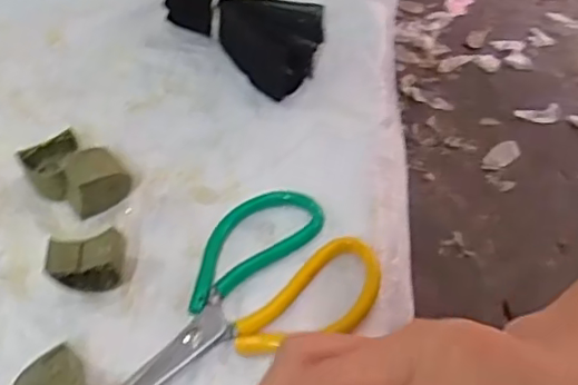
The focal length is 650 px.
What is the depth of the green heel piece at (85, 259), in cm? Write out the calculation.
Endpoints: (44, 259), (125, 259)
Actual span ≈ 5.1 cm
Apparent span = 125 − 44 = 81 px
Depth = focal length × actual span ÷ apparent span = 650 × 5.1 ÷ 81 = 40.9 cm
